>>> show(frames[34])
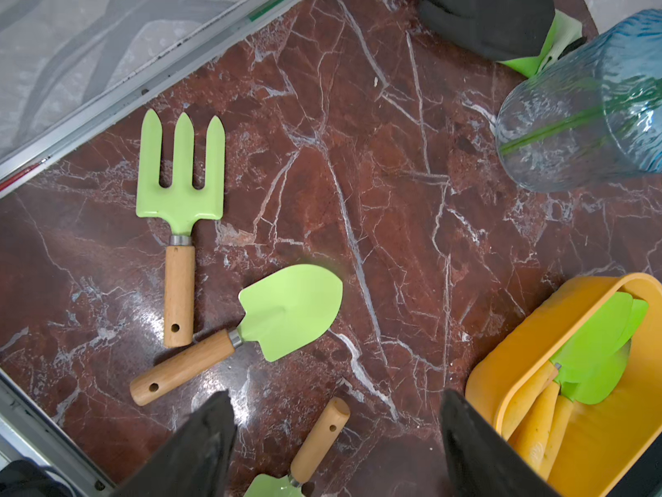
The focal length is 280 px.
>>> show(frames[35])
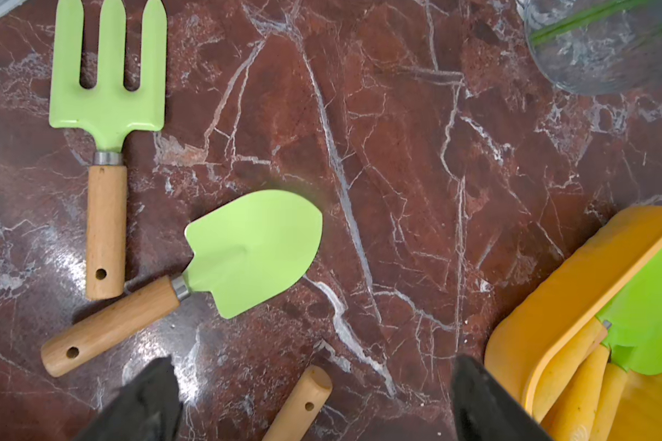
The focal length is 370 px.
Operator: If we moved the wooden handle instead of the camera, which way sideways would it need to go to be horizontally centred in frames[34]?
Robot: right
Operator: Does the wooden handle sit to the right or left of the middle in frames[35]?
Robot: left
